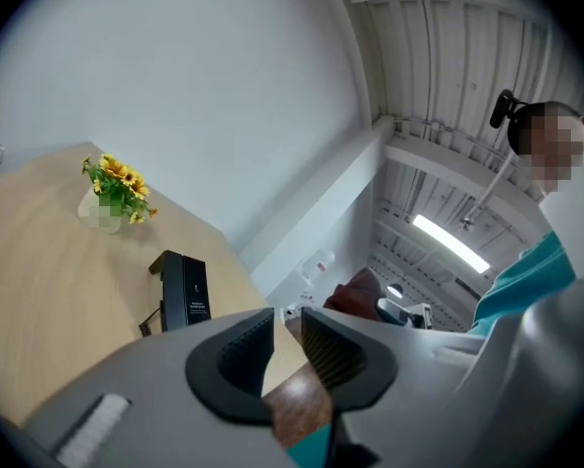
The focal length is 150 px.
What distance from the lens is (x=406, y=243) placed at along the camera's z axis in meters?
3.241

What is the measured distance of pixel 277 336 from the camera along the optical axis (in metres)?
0.517

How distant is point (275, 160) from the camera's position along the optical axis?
1055mm

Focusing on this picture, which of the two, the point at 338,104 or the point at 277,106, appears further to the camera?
the point at 338,104

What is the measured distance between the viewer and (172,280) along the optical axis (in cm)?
25.4

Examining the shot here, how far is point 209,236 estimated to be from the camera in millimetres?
821

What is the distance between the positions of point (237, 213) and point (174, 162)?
1.828 ft

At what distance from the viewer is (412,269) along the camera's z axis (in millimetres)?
3723

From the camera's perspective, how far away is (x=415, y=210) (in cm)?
222.0

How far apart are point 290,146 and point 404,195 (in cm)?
221.4

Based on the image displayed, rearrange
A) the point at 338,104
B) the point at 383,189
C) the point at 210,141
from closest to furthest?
the point at 210,141, the point at 338,104, the point at 383,189

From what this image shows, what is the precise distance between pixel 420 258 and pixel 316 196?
3.648 metres

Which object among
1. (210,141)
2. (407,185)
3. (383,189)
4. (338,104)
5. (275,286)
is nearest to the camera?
(210,141)

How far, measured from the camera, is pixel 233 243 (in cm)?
122.3

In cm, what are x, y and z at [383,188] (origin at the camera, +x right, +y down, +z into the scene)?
(164.9, -82.2, 246.8)

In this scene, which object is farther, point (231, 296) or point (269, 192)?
point (269, 192)

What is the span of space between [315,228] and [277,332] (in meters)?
1.033

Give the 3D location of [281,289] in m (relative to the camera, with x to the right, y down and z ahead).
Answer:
(-0.124, 0.662, 1.741)

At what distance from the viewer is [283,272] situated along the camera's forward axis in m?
1.490

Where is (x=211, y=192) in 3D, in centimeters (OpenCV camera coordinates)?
(-51.5, -26.9, 89.1)

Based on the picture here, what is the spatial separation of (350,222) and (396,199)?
98.2cm

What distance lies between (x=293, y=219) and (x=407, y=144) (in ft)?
5.177

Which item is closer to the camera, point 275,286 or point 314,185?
point 314,185
